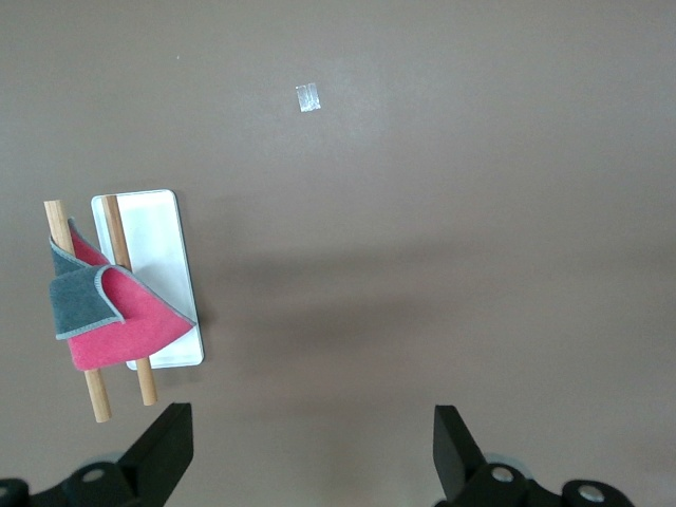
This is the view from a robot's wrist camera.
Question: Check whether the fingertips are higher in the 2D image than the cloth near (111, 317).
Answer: No.

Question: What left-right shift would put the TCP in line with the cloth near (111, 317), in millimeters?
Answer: Roughly 229 mm to the left.

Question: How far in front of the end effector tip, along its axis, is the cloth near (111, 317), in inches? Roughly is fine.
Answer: That'd be 10 in.

